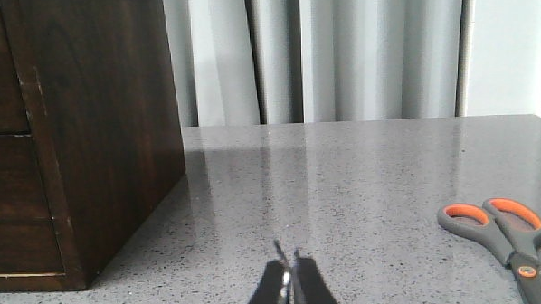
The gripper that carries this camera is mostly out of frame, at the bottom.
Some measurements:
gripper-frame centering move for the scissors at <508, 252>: right by 15 cm, down by 9 cm
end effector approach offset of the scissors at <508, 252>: 17 cm
